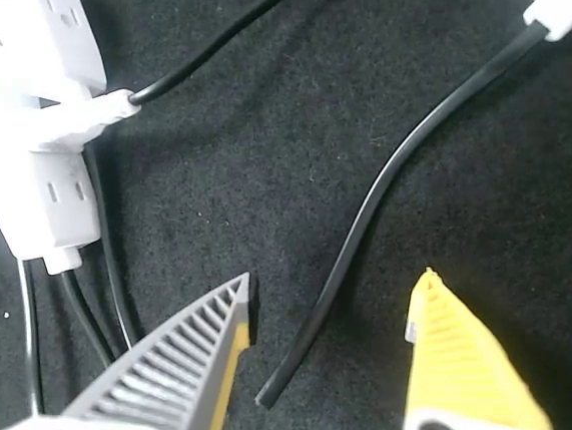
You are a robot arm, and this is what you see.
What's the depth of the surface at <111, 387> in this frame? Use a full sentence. The surface at <111, 387> is at a depth of 0.085 m.
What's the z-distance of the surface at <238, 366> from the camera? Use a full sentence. Looking through the camera, the surface at <238, 366> is about 0.148 m away.
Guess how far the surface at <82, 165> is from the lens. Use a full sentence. The distance between the lens and the surface at <82, 165> is 0.166 m.
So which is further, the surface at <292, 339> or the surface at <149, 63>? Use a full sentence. Between the surface at <149, 63> and the surface at <292, 339>, the one that lies farther from the camera is the surface at <149, 63>.
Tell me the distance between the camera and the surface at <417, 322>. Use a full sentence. The camera sees the surface at <417, 322> at a depth of 0.111 m.
